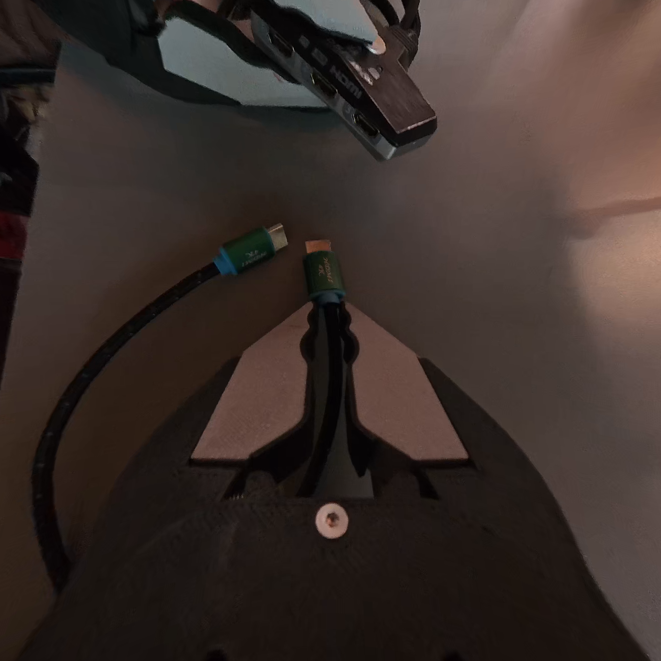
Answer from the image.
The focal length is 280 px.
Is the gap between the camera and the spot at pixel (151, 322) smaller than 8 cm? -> no
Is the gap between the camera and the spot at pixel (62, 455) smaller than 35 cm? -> yes
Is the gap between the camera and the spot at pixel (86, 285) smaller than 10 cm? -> no
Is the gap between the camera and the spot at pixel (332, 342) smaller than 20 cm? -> yes
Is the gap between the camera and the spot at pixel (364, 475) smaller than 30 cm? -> yes
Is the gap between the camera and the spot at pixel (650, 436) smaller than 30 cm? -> yes
